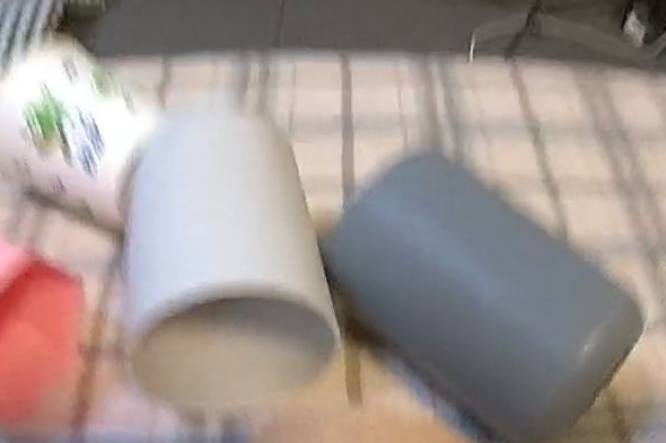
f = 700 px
Input: Spin the picture half a turn in its own plane. Which side of the grey cup located at column 489, row 307 is the printed white cup located at column 69, row 133 on then, right or left?
Output: right
Input: After rotating the image 180 degrees, is the grey cup located at column 489, row 307 on the left or right of the printed white cup located at column 69, row 133?
Output: left
